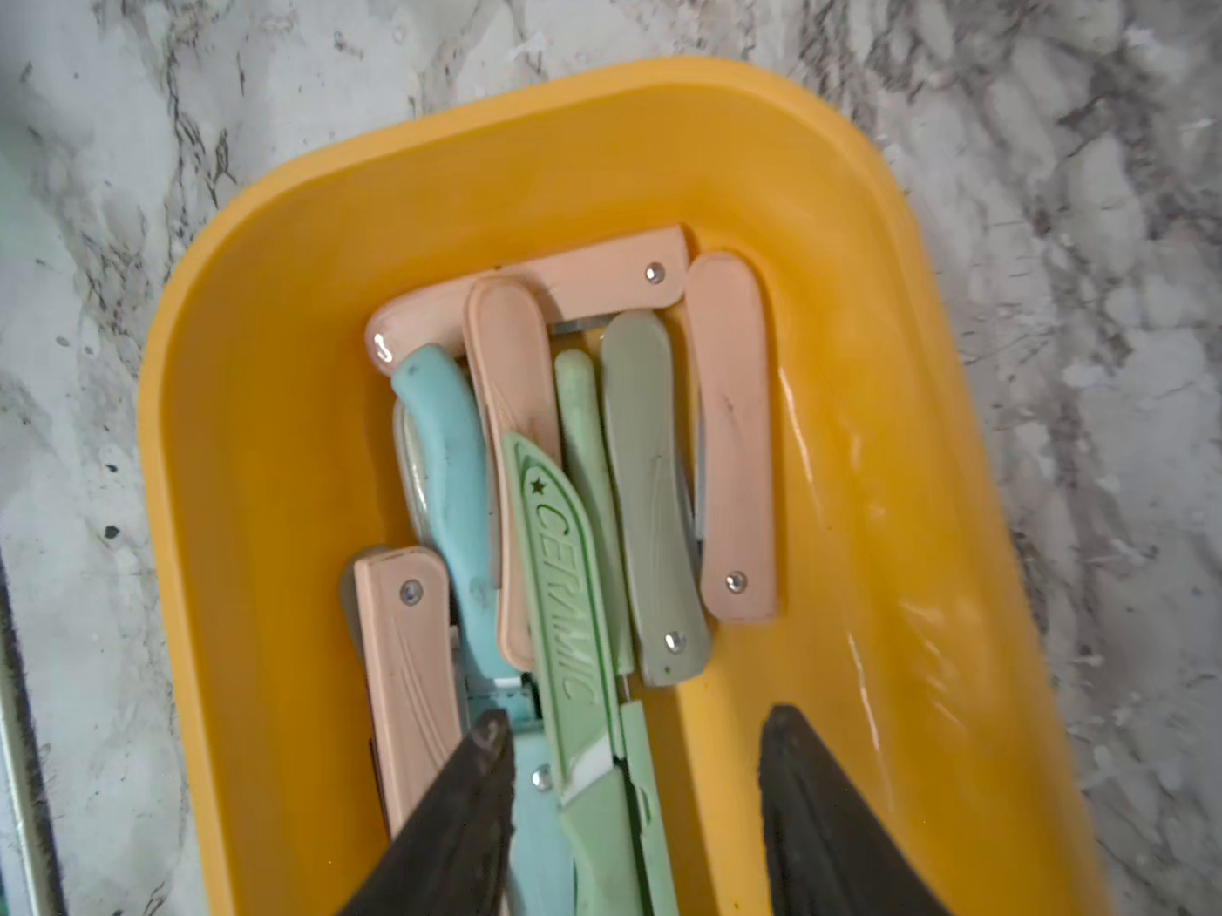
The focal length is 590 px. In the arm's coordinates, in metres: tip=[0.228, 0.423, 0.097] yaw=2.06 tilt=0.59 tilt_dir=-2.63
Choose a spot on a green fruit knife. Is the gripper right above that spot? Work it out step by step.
Green fruit knife: at (566, 580)
Spot straight below the gripper: (629, 649)
Gap right in the image ≈ -0.017 m
Gap up in the image ≈ 0.017 m
Image right, in the arm's axes = (cos(yaw), sin(yaw)) = (cos(2.06), sin(2.06)) = (-0.470, 0.883)
Image up, in the arm's axes = (-sin(yaw), cos(yaw)) = (-0.883, -0.470)
Move = gap right × image right + gap up × image up = -0.017 × (-0.470, 0.883) + 0.017 × (-0.883, -0.470) = (-0.007, -0.023) m
Goal = tip + move = (0.228, 0.423) + (-0.007, -0.023) = (0.221, 0.400) m
Length of the move = √((-0.007)² + (-0.023)²) = 0.024 m
Lined up (within 0.02 m)? 0.024 ≥ 0.02, so no
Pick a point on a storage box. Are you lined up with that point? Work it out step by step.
Storage box: at (417, 153)
Spot straight below the gripper: (629, 649)
Gap right in the image ≈ -0.045 m
Gap up in the image ≈ 0.102 m
Image right, in the arm's axes = (cos(yaw), sin(yaw)) = (cos(2.06), sin(2.06)) = (-0.470, 0.883)
Image up, in the arm's axes = (-sin(yaw), cos(yaw)) = (-0.883, -0.470)
Move = gap right × image right + gap up × image up = -0.045 × (-0.470, 0.883) + 0.102 × (-0.883, -0.470) = (-0.069, -0.088) m
Goal = tip + move = (0.228, 0.423) + (-0.069, -0.088) = (0.159, 0.335) m
Length of the move = √((-0.069)² + (-0.088)²) = 0.112 m
Lined up (within 0.02 m)? 0.112 ≥ 0.02, so no
